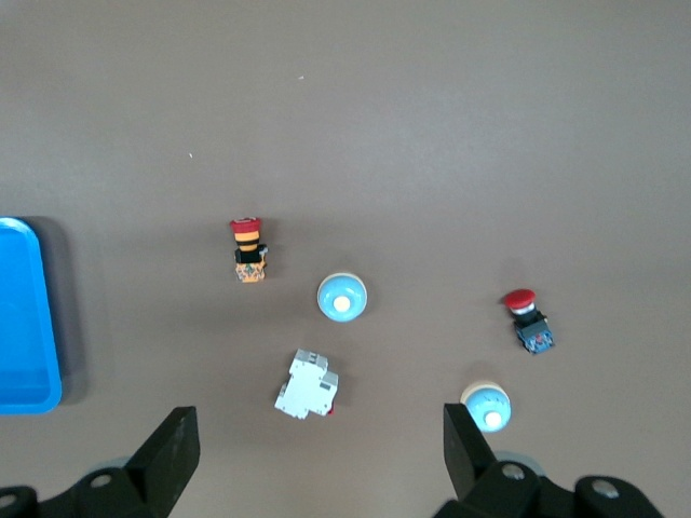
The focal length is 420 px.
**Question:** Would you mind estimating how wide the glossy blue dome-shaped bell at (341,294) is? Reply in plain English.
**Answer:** Close to 2.4 inches.

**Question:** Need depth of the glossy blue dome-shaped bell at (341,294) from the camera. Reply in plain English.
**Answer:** Around 20.2 inches.

